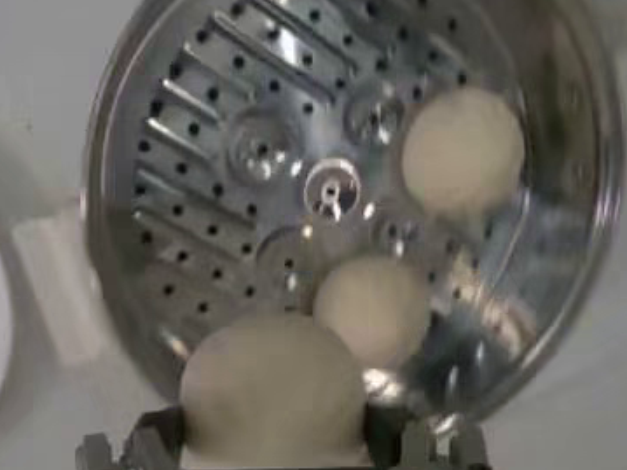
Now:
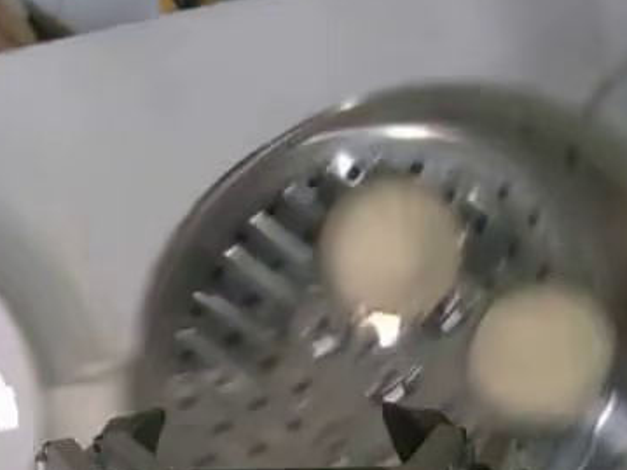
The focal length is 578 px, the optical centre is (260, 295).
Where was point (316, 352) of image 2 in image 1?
[262, 176]
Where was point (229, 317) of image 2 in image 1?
[176, 149]
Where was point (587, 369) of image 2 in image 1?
[505, 157]
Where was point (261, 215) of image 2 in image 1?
[192, 42]
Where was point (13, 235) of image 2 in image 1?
out of view
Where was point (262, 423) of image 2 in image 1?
[216, 248]
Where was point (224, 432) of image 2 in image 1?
[185, 260]
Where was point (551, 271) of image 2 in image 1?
[469, 77]
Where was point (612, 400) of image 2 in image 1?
[531, 193]
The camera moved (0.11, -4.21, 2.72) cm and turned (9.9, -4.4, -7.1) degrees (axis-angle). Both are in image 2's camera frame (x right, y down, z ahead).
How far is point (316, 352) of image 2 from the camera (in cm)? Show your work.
Same point in image 1: (262, 176)
Lens distortion: small
Corrected for the turn = (262, 176) rotated by (-9.9, 4.4, 7.1) degrees = (314, 281)
Disparity in y = 281 − 352 = -71 px
Pixels from centre = 281 − 295 = -14 px
Depth = (focal length × move down − pixels from centre × move ahead) / disparity = (578 × (-4.21) − (-14) × 2.72) / (-71) = (-2433.38 − (-38.08)) / (-71) = -2395.3 / (-71) = 33.7 cm
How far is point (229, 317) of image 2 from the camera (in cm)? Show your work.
Same point in image 1: (176, 149)
Lens distortion: small
Corrected for the turn = (176, 149) rotated by (-9.9, 4.4, 7.1) degrees = (235, 246)
Disparity in y = 246 − 317 = -71 px
Pixels from centre = 246 − 295 = -49 px
Depth = (focal length × move down − pixels from centre × move ahead) / disparity = (578 × (-4.21) − (-49) × 2.72) / (-71) = (-2433.38 − (-133.28)) / (-71) = -2300.1 / (-71) = 32.4 cm
